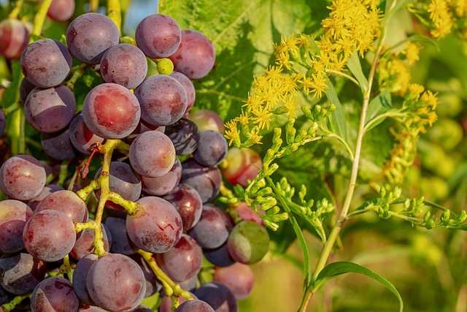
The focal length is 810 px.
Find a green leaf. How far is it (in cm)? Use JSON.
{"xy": [337, 112], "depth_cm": 27.7}
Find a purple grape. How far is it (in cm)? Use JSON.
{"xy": [155, 225], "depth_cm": 24.9}
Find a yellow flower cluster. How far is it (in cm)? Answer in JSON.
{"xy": [398, 69], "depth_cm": 31.0}
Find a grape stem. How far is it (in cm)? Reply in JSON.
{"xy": [164, 278], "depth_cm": 26.7}
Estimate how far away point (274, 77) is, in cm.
26.4
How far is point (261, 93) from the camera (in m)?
0.262
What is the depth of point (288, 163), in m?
0.323
